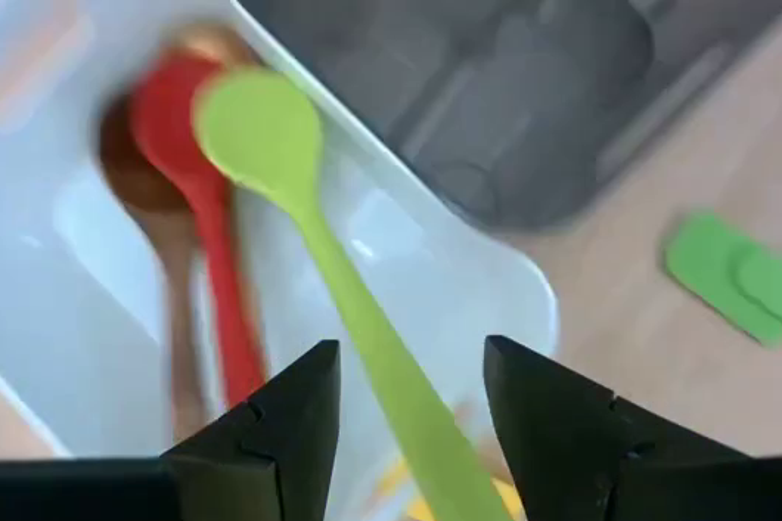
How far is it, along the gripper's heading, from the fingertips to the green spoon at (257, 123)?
67mm
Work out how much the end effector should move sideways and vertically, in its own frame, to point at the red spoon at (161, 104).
left 88mm; up 53mm
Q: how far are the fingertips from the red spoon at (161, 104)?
140mm
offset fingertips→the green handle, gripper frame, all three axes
right 12mm; down 34mm; back 3mm
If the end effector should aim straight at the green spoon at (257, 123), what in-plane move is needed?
left 45mm; up 47mm
